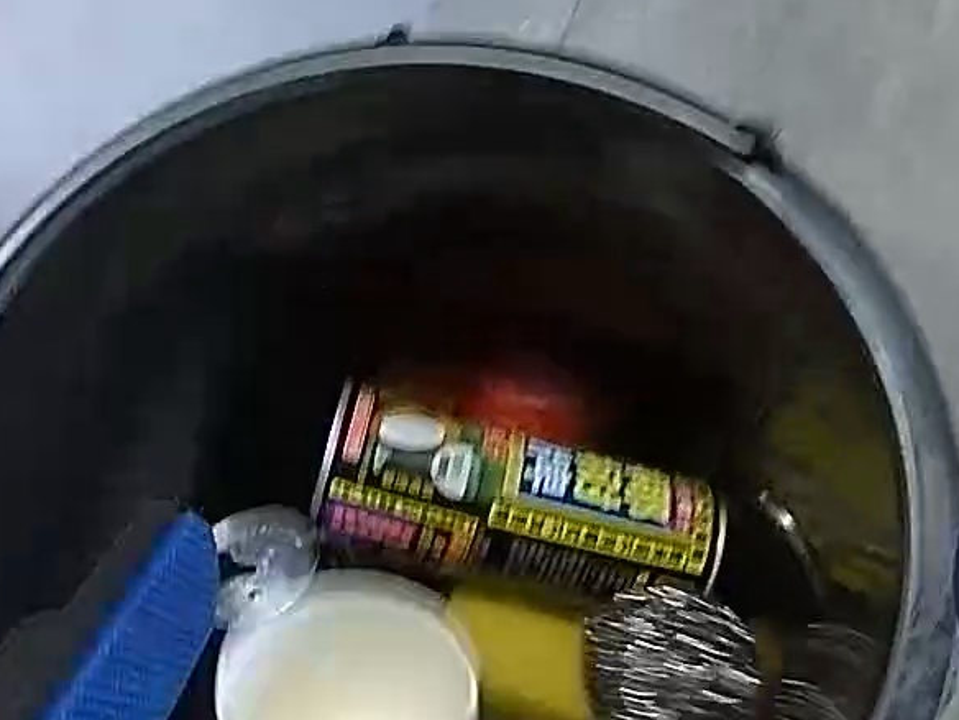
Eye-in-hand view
How long is the tall printed can at (429, 493) in actual size? (in millimeters) -> 123
Give the depth of the round black trash bin relative to the camera. (in millimeters) -> 281
Where along the depth axis is the tall printed can at (429, 493), counting from the camera? (in millimeters) -> 293
Based on this photo, what's the distance between the round black trash bin at (329, 219) and the tall printed can at (429, 493)? (in millimeters) -> 87
